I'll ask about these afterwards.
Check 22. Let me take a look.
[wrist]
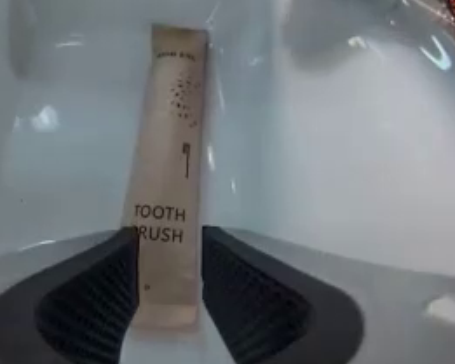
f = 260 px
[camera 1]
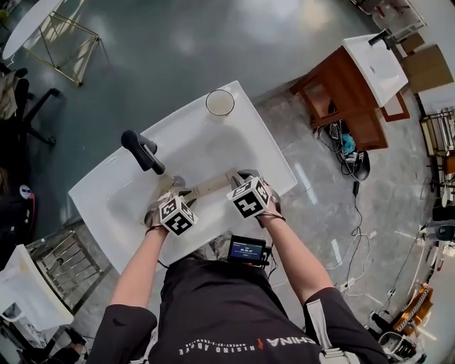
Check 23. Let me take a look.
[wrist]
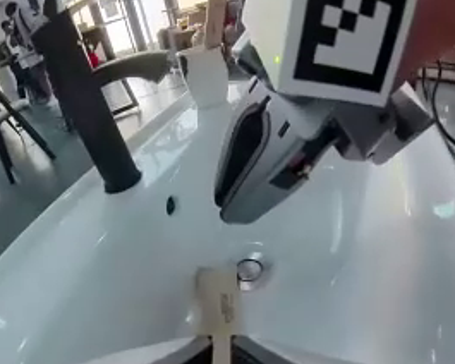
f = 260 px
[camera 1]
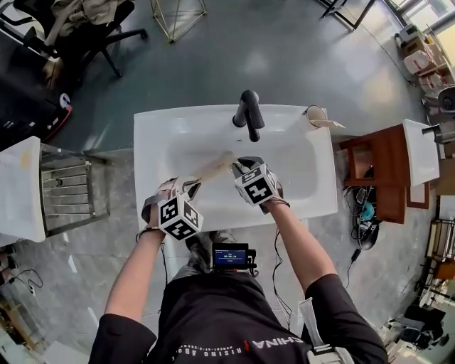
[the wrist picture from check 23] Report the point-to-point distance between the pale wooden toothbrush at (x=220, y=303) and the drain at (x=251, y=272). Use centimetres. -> 6.1 cm
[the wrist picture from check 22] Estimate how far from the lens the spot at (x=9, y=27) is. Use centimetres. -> 13.4 cm
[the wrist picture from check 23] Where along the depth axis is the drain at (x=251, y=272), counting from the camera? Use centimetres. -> 30.7 cm
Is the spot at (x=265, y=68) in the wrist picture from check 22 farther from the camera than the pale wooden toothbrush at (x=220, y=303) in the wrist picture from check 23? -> no
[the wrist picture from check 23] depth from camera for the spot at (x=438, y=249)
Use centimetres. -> 15.1 cm
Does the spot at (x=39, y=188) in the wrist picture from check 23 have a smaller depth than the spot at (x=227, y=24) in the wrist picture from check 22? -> no
